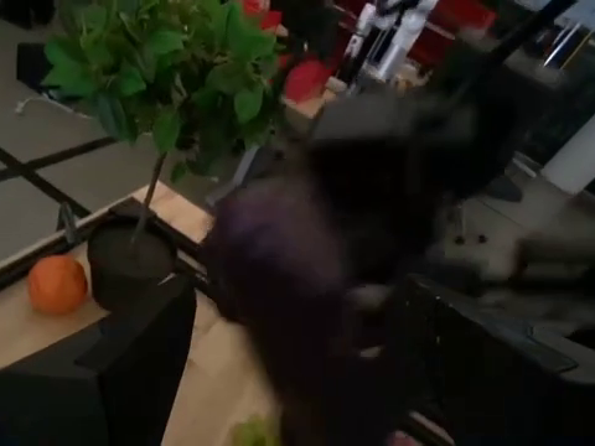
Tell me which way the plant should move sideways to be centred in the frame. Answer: Right.
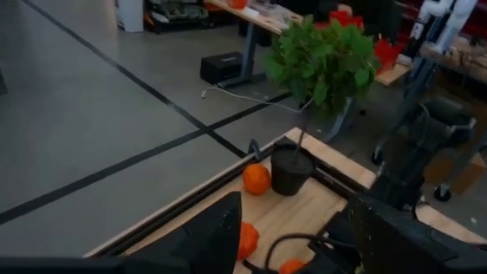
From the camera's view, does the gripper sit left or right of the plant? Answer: Left.
